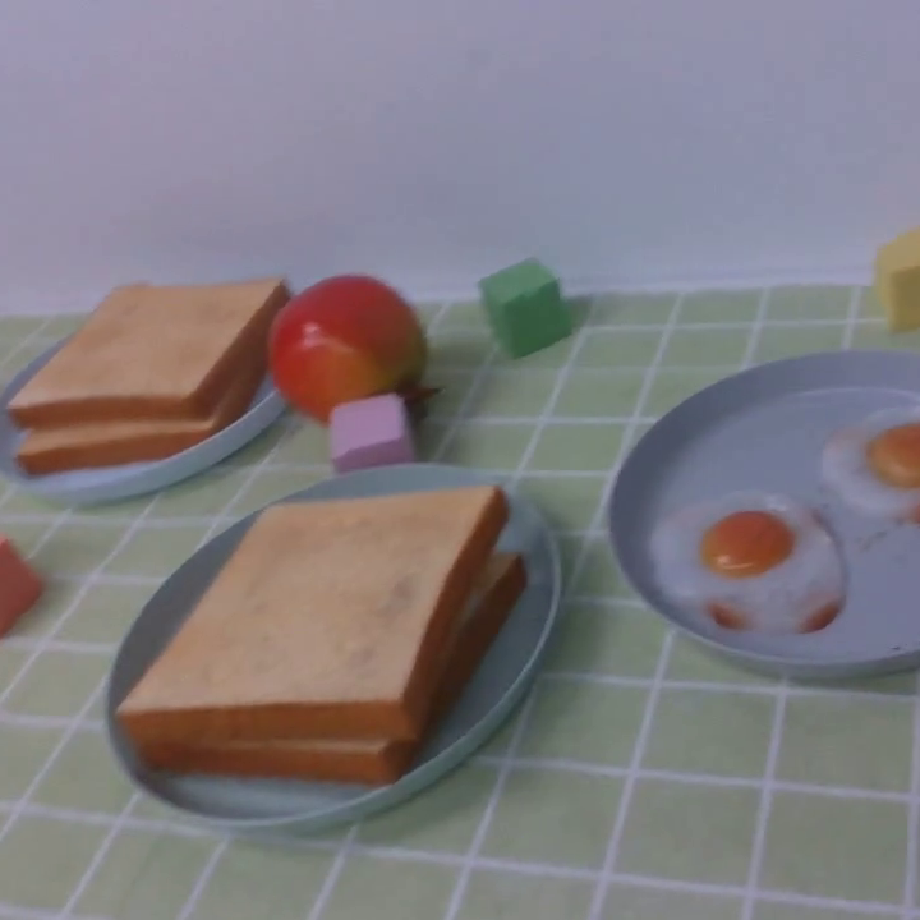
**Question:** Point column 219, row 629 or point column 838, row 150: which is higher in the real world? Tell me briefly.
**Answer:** Of point column 219, row 629 and point column 838, row 150, point column 838, row 150 is higher.

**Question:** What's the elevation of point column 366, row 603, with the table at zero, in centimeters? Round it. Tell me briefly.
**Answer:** Measured up from the table, point column 366, row 603 is at 5 cm.

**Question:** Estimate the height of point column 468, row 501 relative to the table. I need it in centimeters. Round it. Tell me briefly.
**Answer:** Measured up from the table, point column 468, row 501 is at 5 cm.

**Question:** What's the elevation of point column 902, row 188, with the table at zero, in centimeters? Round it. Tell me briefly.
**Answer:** Measured up from the table, point column 902, row 188 is at 5 cm.

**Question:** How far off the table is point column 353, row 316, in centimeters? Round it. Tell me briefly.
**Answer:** Relative to the table, the height of point column 353, row 316 is 7 cm.

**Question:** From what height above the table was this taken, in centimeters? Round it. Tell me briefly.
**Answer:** The lens's height over the table is 34 cm.

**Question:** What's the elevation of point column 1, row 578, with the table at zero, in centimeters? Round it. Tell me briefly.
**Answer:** Measured up from the table, point column 1, row 578 is at 2 cm.

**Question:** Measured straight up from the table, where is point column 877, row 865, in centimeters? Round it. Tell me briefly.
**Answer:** Measured up from the table, point column 877, row 865 is at 0 cm.

